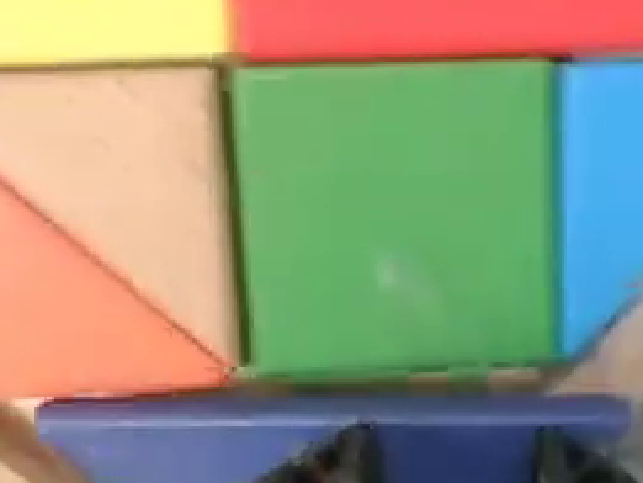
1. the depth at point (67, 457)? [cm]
about 13.7 centimetres
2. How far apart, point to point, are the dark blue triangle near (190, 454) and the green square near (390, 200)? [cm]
about 3.9 centimetres
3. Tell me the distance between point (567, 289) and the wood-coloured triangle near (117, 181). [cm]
about 5.2 centimetres
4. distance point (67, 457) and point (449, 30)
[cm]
about 6.7 centimetres
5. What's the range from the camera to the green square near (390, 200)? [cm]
about 12.5 centimetres
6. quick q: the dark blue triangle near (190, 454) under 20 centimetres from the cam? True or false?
true
